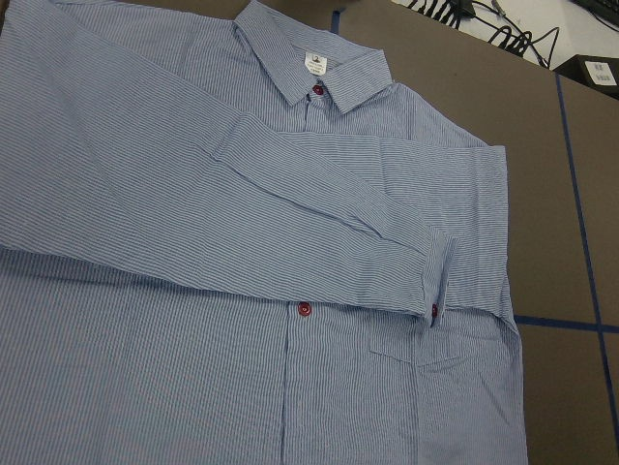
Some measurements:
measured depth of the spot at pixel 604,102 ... 30.0 inches
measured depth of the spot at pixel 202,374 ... 14.1 inches
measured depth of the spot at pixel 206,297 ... 14.8 inches
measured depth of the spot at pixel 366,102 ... 20.3 inches
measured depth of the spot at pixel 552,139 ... 26.1 inches
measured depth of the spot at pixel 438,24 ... 24.5 inches
